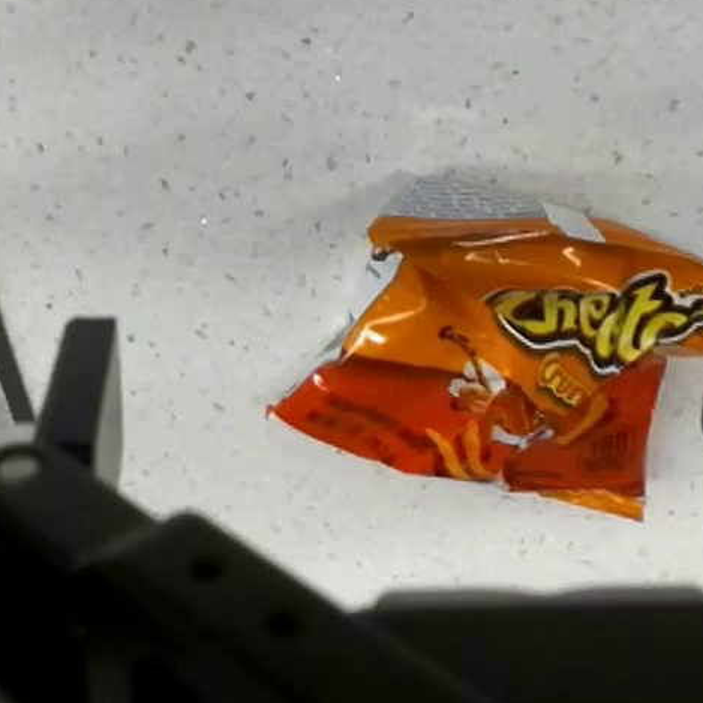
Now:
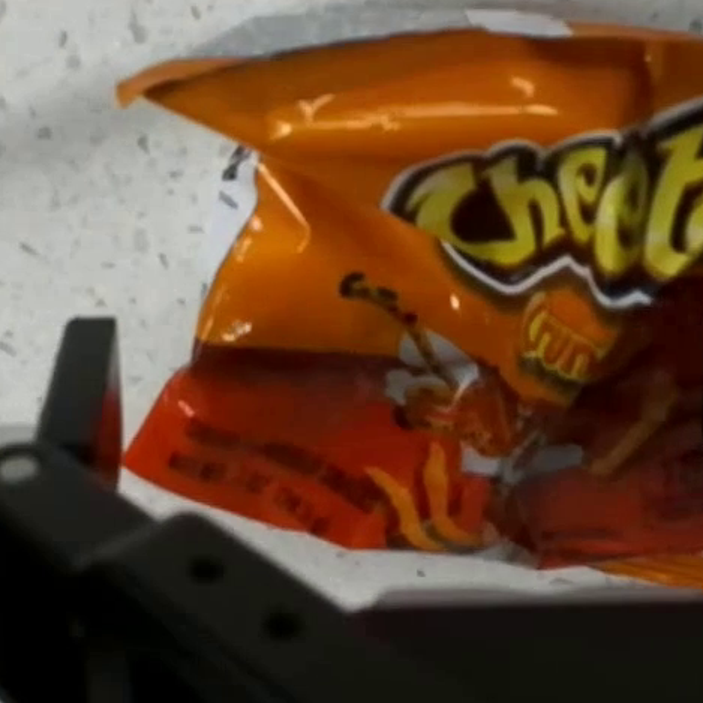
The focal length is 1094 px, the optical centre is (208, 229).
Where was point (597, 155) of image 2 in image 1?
[604, 297]
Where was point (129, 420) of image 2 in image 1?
[280, 389]
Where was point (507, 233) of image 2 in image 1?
[540, 317]
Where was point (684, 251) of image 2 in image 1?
[638, 348]
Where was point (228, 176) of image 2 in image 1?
[376, 258]
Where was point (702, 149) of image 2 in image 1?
[652, 295]
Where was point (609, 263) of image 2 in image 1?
[602, 351]
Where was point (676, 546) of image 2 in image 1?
[590, 486]
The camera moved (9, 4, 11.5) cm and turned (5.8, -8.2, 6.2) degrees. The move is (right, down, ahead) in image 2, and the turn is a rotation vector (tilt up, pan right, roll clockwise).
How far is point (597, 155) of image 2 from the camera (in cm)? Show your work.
In image 1: (604, 297)
Lens distortion: small
Corrected for the turn = (604, 297) rotated by (-5.8, 8.2, -6.2) degrees = (809, 362)
Parallax in x = 809 - 597 = 212 px
Pixels from centre = 809 - 208 = 601 px
Depth = (focal length * move right - pixels from centre * move ahead) / parallax = (1094 * 9 - 601 * 11.5) / 212 = (9846 - 6911.5) / 212 = 2934.5 / 212 = 13.8 cm
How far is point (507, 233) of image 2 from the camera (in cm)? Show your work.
In image 1: (540, 317)
Lens distortion: small
Corrected for the turn = (540, 317) rotated by (-5.8, 8.2, -6.2) degrees = (740, 390)
Parallax in x = 740 - 507 = 233 px
Pixels from centre = 740 - 208 = 532 px
Depth = (focal length * move right - pixels from centre * move ahead) / parallax = (1094 * 9 - 532 * 11.5) / 233 = (9846 - 6118) / 233 = 3728 / 233 = 16.0 cm
